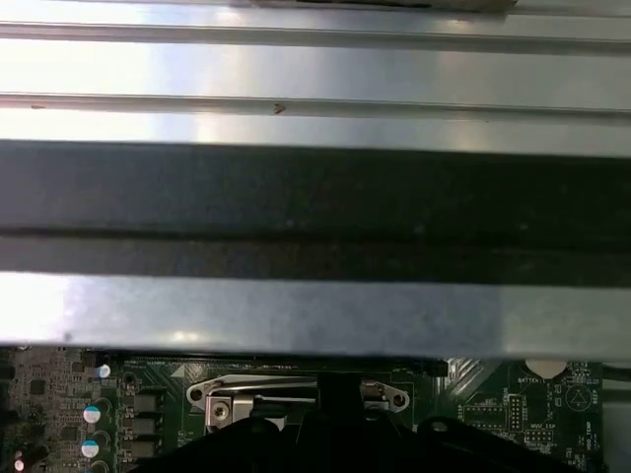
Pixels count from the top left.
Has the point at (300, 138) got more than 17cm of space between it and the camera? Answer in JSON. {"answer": true}
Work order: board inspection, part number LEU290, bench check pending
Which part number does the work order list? The work order lists part number LEU290.
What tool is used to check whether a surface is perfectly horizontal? A spirit level
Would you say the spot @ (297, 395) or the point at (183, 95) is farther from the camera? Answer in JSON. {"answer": "point at (183, 95)"}
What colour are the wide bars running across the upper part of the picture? They are silvery grey.
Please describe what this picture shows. Wide metal bars stretch across most of the view, with part of a green circuit board and a metal socket frame visible along the bottom, partly hidden by a dark shape.
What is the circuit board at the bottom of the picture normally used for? It is normally used to connect the electronic parts of a computer so they can work together.
